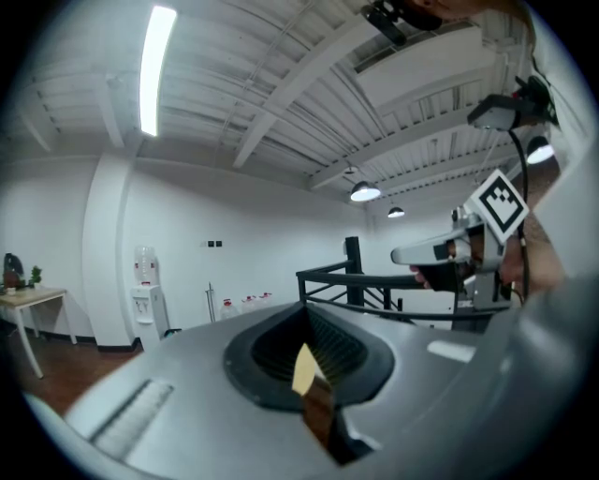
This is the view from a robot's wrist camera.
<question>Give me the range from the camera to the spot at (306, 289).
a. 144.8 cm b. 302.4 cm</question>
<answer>b. 302.4 cm</answer>
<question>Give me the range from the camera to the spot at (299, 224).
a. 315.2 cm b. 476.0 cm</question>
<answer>a. 315.2 cm</answer>
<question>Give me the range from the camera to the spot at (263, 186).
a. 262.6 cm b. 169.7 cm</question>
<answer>a. 262.6 cm</answer>
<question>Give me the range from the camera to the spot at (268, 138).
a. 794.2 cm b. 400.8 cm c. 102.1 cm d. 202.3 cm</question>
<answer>d. 202.3 cm</answer>
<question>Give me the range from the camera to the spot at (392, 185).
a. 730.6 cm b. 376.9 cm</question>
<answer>b. 376.9 cm</answer>
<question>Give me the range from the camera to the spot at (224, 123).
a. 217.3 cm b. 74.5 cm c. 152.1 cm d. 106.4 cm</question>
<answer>c. 152.1 cm</answer>
